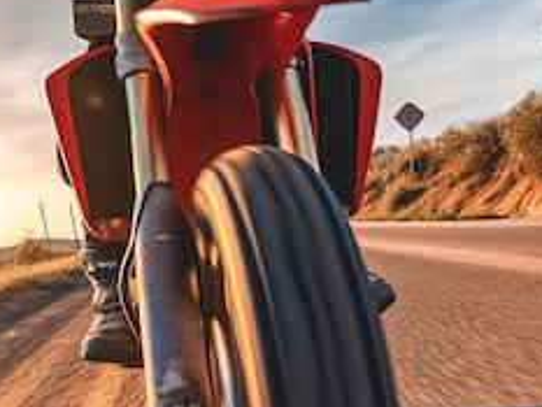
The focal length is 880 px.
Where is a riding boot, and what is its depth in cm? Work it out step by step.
Pixel: (108, 308)
Endpoints: (98, 238), (115, 361)
Size in the image = √((115 - 98)² + (361 - 238)²) = 124 px
True size ≈ 23.7 cm
Distance from the camera = focal length × true size / size in the image = 880 × 23.7 / 124 = 168.2 cm
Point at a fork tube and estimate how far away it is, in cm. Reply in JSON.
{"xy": [138, 80], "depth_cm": 131.3}
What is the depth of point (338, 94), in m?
1.52
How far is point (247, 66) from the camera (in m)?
1.29
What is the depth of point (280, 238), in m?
0.90
